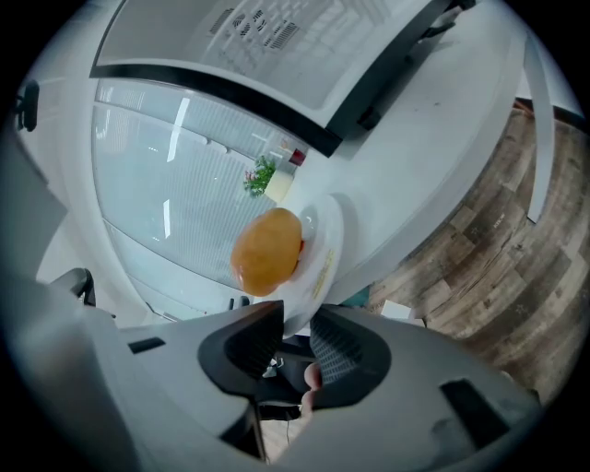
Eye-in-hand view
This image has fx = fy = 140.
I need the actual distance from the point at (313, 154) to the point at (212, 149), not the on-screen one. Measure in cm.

about 49.4 cm

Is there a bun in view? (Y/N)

Y

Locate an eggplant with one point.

can't see any eggplant

